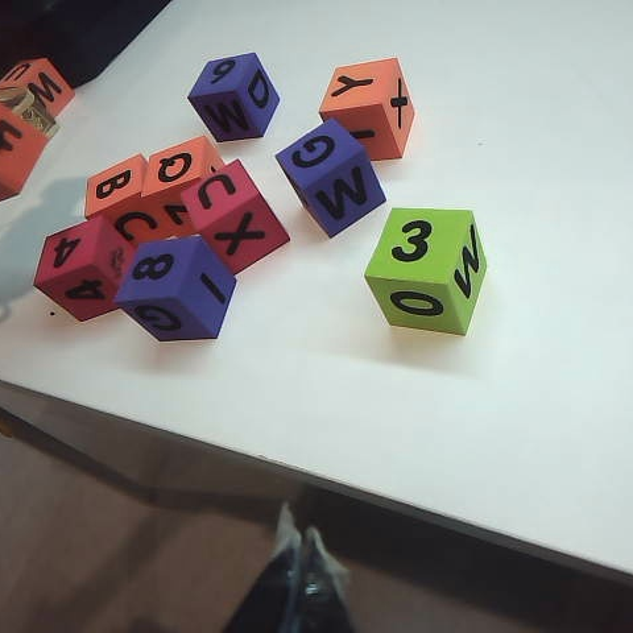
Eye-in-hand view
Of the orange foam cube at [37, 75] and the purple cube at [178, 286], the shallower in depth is the purple cube.
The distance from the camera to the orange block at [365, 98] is 42.4 centimetres.
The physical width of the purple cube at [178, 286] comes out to 6.7 centimetres.
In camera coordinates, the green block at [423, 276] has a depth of 31.5 centimetres.
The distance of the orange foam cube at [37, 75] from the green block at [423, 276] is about 59.5 centimetres.
